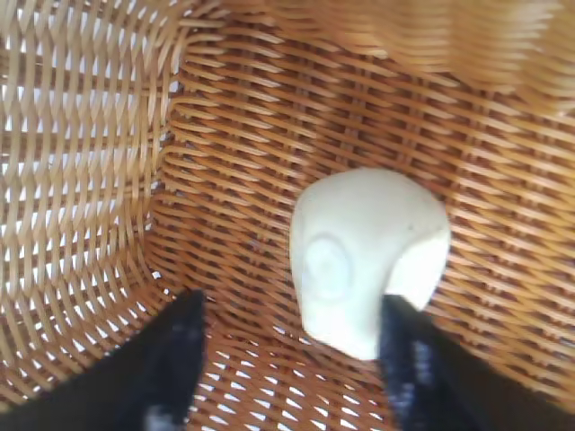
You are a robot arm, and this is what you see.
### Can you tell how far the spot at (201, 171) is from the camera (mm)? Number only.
189

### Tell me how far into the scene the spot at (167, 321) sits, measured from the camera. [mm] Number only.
98

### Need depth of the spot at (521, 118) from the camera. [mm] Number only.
153

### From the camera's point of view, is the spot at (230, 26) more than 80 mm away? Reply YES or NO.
YES

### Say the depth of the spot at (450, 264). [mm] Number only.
167

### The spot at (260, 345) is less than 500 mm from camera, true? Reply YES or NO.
YES

